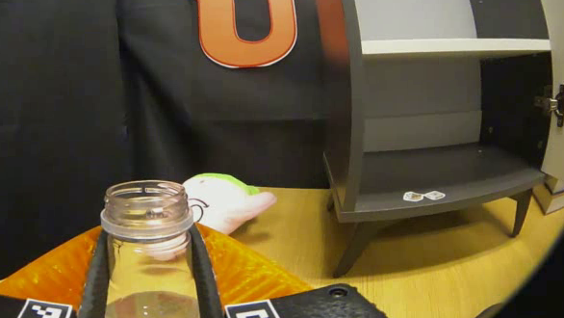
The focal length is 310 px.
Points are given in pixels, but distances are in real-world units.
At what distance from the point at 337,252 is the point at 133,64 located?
748mm

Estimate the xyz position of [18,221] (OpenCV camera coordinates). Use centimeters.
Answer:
(-61.6, 22.6, 55.6)

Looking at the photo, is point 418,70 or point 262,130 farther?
point 262,130

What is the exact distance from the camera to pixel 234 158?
813 mm

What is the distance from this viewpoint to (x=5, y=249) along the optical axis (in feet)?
1.748

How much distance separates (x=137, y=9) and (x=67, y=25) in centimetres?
22.4

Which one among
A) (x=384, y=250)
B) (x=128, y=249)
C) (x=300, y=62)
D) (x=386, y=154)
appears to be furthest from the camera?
(x=300, y=62)

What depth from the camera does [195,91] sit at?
770 millimetres

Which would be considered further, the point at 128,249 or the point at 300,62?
the point at 300,62

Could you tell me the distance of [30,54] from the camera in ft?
1.621

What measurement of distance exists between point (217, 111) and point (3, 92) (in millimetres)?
543

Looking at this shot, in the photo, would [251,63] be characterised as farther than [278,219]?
Yes

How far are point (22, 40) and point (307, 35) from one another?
70.1cm

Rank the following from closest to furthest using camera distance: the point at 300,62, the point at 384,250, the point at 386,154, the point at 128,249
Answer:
the point at 128,249 → the point at 384,250 → the point at 386,154 → the point at 300,62

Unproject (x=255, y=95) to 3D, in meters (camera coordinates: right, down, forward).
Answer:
(-0.064, -0.176, 0.753)

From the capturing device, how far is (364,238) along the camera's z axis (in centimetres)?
38.6

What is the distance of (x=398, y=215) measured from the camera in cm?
34.3

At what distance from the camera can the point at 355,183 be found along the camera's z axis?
1.099 feet

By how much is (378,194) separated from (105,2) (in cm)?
83.6

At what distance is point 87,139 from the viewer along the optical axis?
0.677 metres

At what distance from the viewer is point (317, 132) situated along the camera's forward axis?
29.84 inches

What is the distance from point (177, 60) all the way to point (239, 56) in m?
0.176

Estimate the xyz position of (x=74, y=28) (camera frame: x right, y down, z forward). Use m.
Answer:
(-0.506, -0.366, 0.574)
